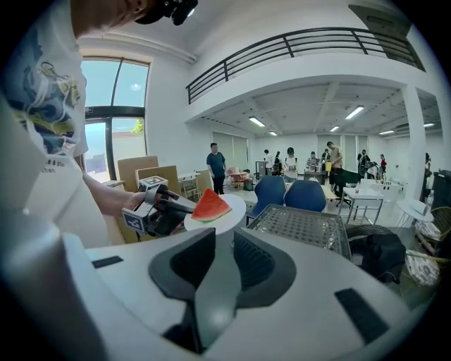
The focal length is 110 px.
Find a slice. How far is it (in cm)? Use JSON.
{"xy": [211, 206], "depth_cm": 22.4}
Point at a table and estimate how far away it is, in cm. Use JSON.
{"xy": [299, 226], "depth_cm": 58.4}
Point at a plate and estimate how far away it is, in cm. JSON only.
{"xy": [235, 207], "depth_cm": 24.3}
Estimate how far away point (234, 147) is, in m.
5.56
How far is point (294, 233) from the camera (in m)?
0.54
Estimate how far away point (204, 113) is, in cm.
265.6
